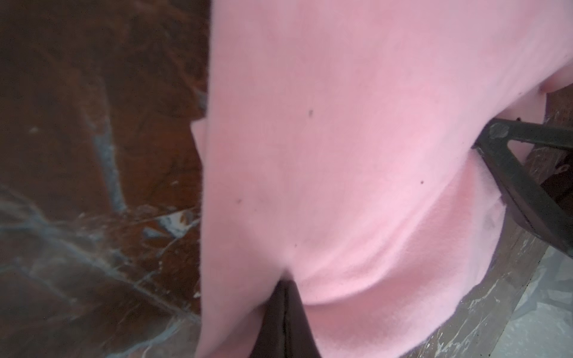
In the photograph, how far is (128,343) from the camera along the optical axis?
0.253ft

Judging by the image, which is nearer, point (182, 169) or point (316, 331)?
point (182, 169)

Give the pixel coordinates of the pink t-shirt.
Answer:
(341, 139)

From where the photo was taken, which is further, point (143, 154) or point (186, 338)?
point (186, 338)

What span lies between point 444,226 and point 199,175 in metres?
0.139

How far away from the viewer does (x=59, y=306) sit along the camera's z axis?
0.210ft

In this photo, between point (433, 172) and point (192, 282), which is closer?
point (192, 282)

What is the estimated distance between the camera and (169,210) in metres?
0.071

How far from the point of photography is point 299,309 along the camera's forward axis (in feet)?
0.244

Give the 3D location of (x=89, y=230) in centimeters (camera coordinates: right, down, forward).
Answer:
(-6.1, 1.5, 6.2)

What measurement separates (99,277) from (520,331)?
84.2cm

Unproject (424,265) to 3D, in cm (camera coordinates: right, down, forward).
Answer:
(8.0, 4.7, 11.6)

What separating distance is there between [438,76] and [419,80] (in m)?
0.013

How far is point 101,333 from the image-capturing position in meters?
0.072

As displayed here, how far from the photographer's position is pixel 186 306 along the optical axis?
3.30 inches

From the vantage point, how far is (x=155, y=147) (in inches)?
2.52

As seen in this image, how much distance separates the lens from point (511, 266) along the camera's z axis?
33.1 centimetres

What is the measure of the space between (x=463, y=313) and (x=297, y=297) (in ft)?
1.109
